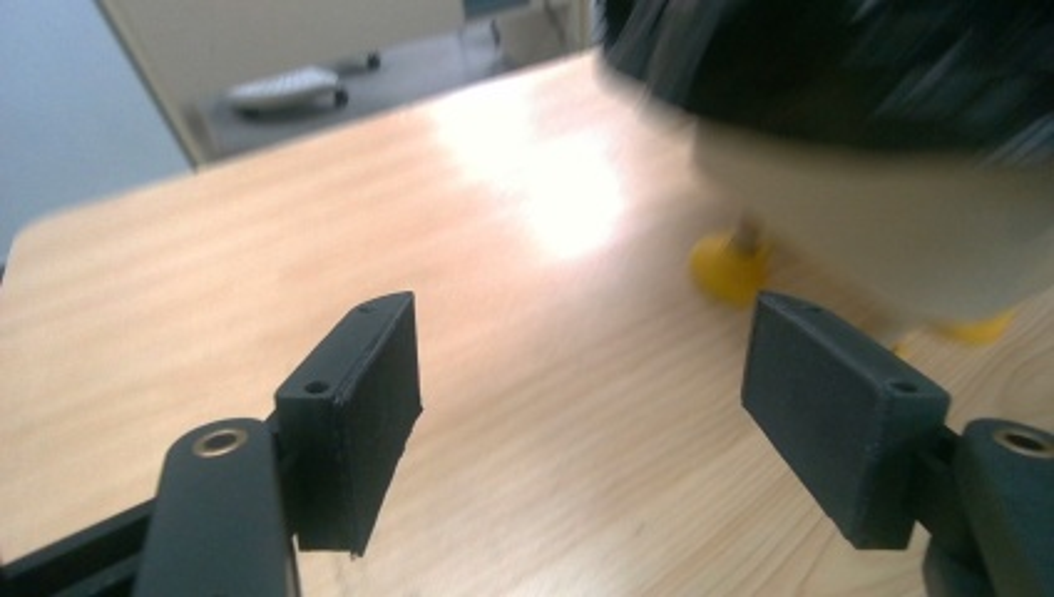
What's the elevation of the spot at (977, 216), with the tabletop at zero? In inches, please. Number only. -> 4
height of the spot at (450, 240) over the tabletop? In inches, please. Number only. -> 0
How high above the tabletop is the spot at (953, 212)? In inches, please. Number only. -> 4
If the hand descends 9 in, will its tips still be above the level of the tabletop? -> No
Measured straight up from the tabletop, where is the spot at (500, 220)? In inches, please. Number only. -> 0
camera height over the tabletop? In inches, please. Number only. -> 8
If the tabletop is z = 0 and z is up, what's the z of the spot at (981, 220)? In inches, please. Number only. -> 4
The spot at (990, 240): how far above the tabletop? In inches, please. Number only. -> 4
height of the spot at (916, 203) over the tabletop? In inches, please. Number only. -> 4
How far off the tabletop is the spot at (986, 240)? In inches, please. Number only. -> 4
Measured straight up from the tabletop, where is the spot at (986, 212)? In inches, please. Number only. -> 4
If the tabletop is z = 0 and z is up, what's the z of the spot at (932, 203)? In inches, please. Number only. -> 4
